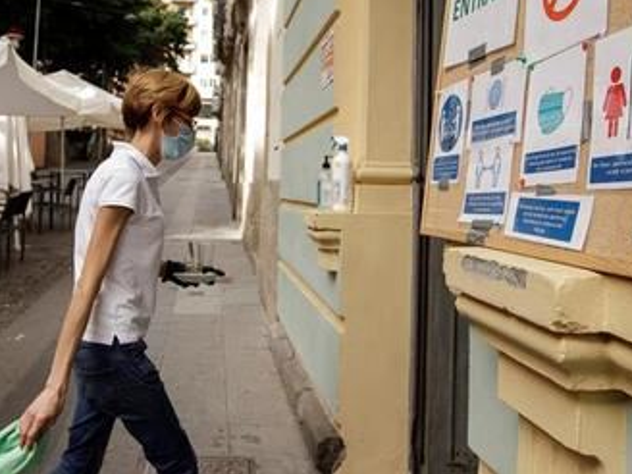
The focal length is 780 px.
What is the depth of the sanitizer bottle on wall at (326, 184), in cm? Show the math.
Edges: (326, 155), (325, 207)
Real size ≈ 26.1 cm
Apparent size = √((326 - 325)² + (207 - 155)²) = 52 px
Distance from the camera = focal length × real size / apparent size = 780 × 26.1 / 52 = 391.5 cm
